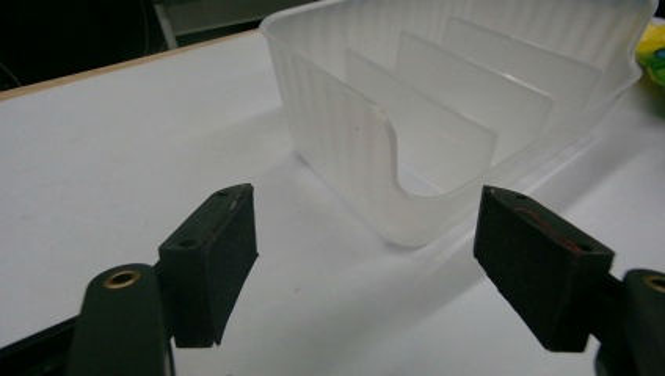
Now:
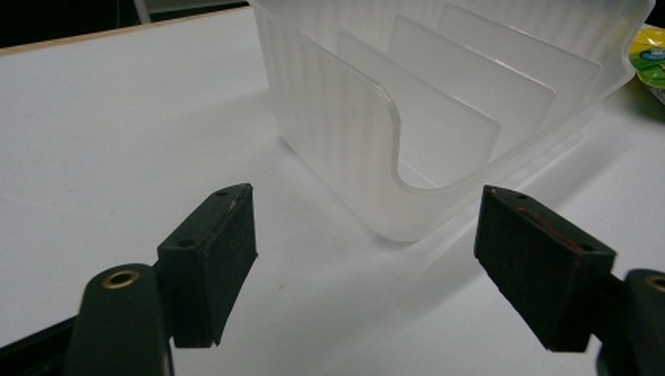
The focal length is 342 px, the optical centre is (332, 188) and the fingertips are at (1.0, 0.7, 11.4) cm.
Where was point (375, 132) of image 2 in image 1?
[375, 147]
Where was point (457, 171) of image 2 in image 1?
[462, 178]
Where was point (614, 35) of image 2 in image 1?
[619, 37]
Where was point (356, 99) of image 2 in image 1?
[358, 117]
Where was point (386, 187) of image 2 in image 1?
[389, 196]
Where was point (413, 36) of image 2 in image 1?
[417, 51]
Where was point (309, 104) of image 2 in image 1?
[319, 121]
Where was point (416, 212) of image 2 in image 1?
[420, 218]
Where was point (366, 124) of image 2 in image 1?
[367, 139]
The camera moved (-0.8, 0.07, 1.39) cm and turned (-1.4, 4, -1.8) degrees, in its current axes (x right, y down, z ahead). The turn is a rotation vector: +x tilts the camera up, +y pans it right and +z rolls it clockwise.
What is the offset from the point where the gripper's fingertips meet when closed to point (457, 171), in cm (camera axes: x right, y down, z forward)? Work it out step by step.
Match in image 1: (462, 178)
Lens distortion: small
Without the rotation = (462, 178) rotated by (1.4, -4, 1.8) degrees = (436, 174)
Disparity in x = 436 - 457 = -21 px
Pixels from centre = 436 - 332 = 104 px
Depth = (focal length * move right - pixels from centre * move ahead) / disparity = (342 * (-0.8) - 104 * 1.39) / (-21) = (-273.6 - 144.56) / (-21) = -418.16 / (-21) = 19.9 cm
Right of the camera = (x - centre x) * depth / focal length = (457 - 332) * 19.9 / 342 = 7.3 cm
Down from the camera = (y - centre y) * depth / focal length = (171 - 188) * 19.9 / 342 = -1.0 cm
Offset = (right, down, depth) - fingertips = (7.3, -1.0, 19.9) - (1.0, 0.7, 11.4) = (6.3, -1.7, 8.5) cm
Between the fingers? no
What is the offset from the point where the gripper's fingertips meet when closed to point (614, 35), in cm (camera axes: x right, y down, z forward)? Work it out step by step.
Match in image 1: (619, 37)
Lens distortion: small
Without the rotation = (619, 37) rotated by (1.4, -4, 1.8) degrees = (588, 44)
Disparity in x = 588 - 614 = -26 px
Pixels from centre = 588 - 332 = 256 px
Depth = (focal length * move right - pixels from centre * move ahead) / disparity = (342 * (-0.8) - 256 * 1.39) / (-26) = (-273.6 - 355.84) / (-26) = -629.44 / (-26) = 24.2 cm
Right of the camera ≈ 20.1 cm
Down from the camera ≈ -11.0 cm
Offset = (right, down, depth) - fingertips = (20.1, -11.0, 24.2) - (1.0, 0.7, 11.4) = (19.1, -11.7, 12.8) cm
Between the fingers? no
